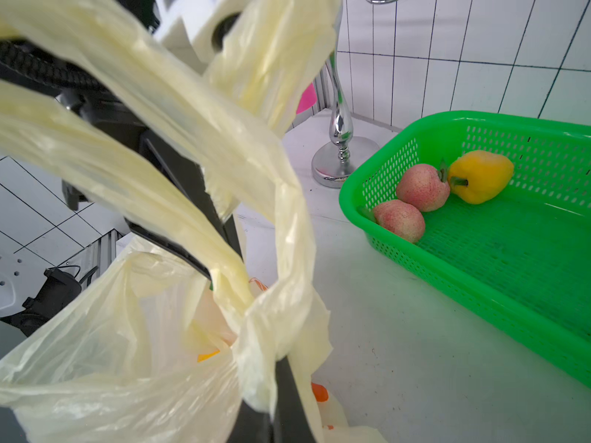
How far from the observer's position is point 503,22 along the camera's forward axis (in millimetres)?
384

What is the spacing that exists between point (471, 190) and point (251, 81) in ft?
1.353

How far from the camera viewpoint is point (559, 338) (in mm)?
215

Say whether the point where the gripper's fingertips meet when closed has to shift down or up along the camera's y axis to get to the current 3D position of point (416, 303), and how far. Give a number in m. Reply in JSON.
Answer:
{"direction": "down", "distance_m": 0.051}

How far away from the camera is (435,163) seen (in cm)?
45.8

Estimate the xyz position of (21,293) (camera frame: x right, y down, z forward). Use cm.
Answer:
(-37.0, 9.0, 29.5)

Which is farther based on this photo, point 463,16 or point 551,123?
point 463,16

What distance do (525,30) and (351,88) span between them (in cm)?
36.2

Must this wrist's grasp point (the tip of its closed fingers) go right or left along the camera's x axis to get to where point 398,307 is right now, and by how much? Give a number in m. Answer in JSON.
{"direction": "right", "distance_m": 0.145}

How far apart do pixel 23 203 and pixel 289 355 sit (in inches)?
30.13

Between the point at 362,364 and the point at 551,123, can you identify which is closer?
the point at 362,364

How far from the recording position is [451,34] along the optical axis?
1.446 ft

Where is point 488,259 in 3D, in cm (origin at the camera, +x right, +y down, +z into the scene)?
(25.7, 4.8, 36.5)

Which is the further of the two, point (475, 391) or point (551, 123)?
point (551, 123)

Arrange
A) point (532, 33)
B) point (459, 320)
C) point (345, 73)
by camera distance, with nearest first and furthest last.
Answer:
point (459, 320) → point (532, 33) → point (345, 73)

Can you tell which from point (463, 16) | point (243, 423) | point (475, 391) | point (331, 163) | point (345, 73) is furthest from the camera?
point (345, 73)

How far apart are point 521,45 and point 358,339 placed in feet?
1.449

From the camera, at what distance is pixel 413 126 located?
438mm

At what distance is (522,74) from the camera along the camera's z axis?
397 mm

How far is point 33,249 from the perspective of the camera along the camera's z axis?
22.06 inches

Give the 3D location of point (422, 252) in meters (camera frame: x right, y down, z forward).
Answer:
(0.136, 0.031, 0.286)

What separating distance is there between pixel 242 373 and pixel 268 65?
0.295 feet

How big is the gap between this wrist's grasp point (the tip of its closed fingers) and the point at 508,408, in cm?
30.1

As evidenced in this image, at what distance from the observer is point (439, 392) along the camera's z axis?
284 millimetres

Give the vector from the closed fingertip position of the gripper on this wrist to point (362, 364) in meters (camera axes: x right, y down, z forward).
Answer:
(0.090, 0.113, 0.218)

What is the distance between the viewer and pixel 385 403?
11.22 inches

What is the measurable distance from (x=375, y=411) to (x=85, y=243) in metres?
0.762
